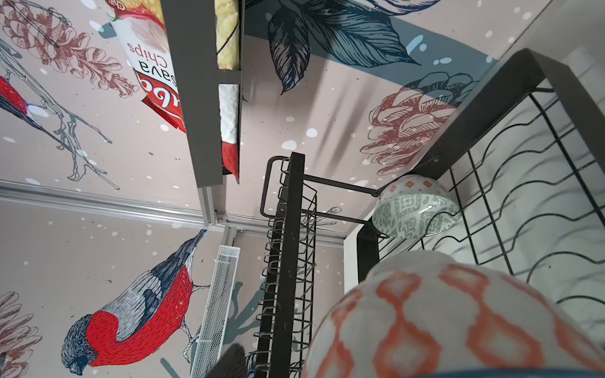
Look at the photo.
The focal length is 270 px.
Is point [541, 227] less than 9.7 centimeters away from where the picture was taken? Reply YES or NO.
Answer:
NO.
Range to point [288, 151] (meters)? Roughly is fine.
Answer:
It's about 0.60 meters away.
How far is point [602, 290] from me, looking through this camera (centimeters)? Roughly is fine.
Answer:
18 centimeters, roughly.
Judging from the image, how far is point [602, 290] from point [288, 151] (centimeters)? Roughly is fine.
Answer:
Looks like 52 centimeters.
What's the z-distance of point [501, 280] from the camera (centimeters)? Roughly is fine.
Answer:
It's about 8 centimeters away.
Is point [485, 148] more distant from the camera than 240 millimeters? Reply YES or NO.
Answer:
YES.
